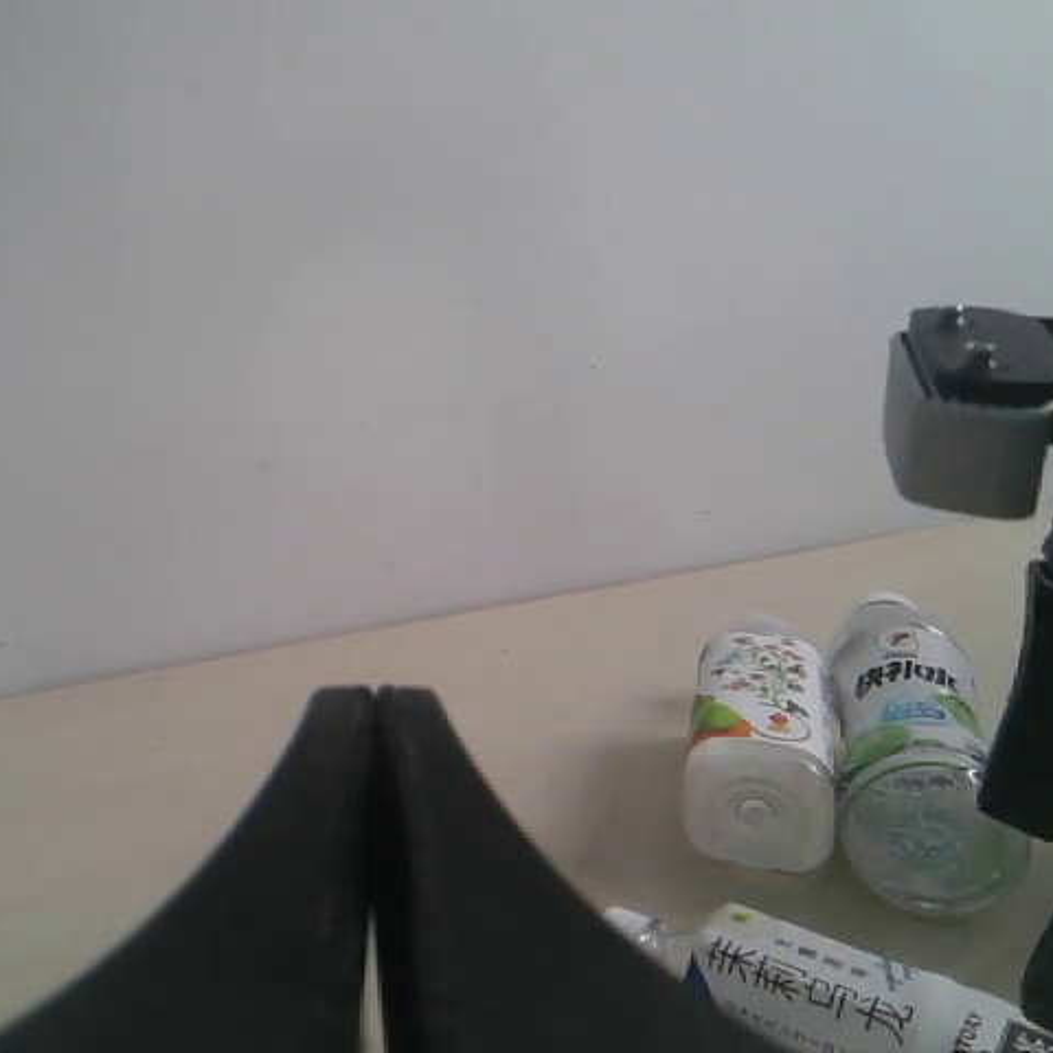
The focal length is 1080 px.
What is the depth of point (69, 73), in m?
0.586
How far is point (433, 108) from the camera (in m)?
0.649
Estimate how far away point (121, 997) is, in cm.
6.3
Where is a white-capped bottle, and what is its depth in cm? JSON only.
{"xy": [760, 773], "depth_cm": 45.8}
